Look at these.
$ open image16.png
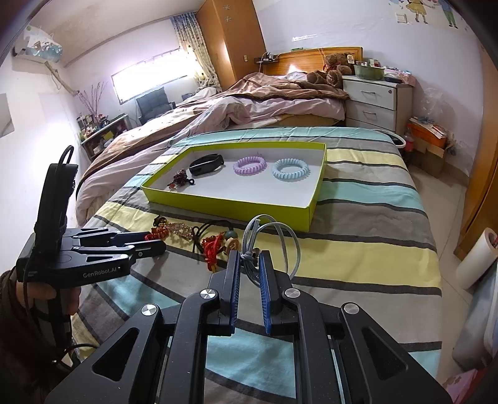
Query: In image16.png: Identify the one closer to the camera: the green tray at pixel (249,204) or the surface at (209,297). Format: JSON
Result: {"estimate": "surface at (209,297)"}
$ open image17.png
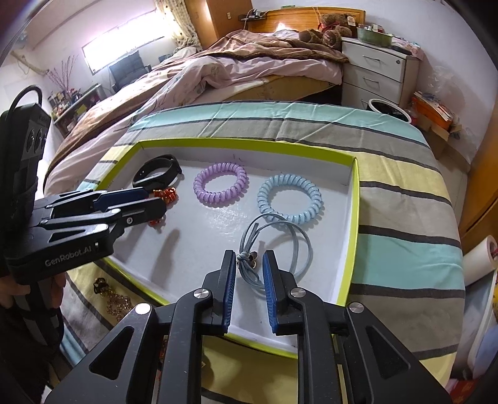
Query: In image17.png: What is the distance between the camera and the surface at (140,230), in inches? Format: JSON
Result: {"estimate_in": 6.9}
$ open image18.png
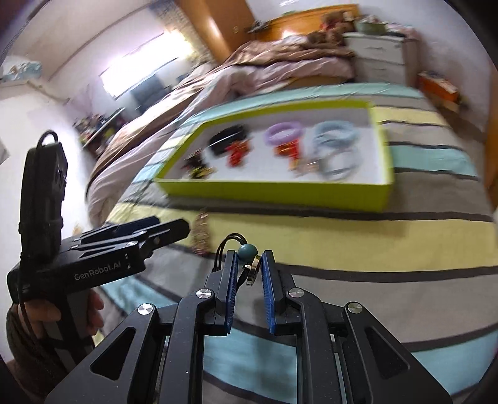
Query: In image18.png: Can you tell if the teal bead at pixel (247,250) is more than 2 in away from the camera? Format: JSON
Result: {"estimate": true}
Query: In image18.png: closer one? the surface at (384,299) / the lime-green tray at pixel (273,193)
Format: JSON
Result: {"estimate": "surface at (384,299)"}
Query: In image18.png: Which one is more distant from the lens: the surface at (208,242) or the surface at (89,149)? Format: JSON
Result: {"estimate": "surface at (89,149)"}
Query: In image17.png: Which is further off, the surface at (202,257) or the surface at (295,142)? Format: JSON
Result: {"estimate": "surface at (295,142)"}
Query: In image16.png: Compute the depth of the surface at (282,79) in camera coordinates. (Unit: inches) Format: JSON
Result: {"estimate_in": 60.5}
